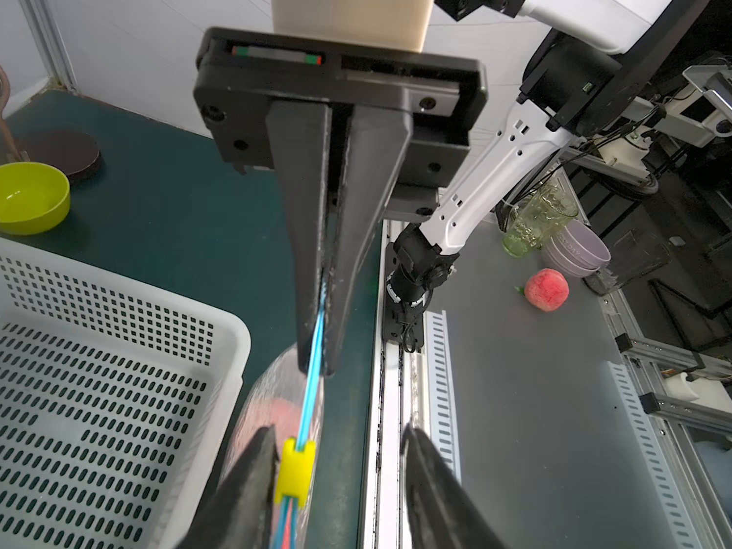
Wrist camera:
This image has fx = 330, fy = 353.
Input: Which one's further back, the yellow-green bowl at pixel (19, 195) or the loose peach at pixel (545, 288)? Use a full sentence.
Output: Of the yellow-green bowl at pixel (19, 195) and the loose peach at pixel (545, 288), the more remote from the camera is the loose peach.
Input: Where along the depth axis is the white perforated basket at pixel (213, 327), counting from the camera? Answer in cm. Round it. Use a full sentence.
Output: The white perforated basket at pixel (213, 327) lies at roughly 37 cm from the camera.
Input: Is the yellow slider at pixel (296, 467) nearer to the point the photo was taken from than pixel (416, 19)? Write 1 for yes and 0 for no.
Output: 1
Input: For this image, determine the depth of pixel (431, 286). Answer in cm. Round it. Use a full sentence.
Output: Seen from the camera, pixel (431, 286) lies at a depth of 51 cm.
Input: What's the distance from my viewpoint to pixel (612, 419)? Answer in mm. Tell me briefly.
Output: The distance from the camera to pixel (612, 419) is 597 mm.
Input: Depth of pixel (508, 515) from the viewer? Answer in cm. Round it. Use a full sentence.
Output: Seen from the camera, pixel (508, 515) lies at a depth of 46 cm.
